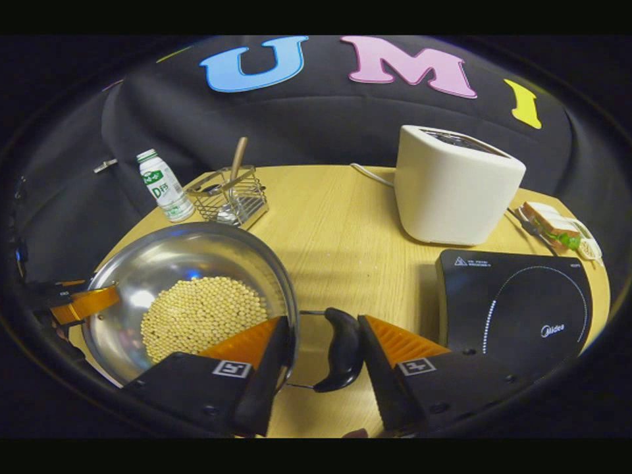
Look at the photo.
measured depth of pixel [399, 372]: 2.2 in
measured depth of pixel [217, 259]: 8.1 in
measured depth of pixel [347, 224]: 11.4 in
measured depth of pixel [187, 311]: 6.8 in
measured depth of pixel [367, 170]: 16.5 in
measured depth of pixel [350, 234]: 10.8 in
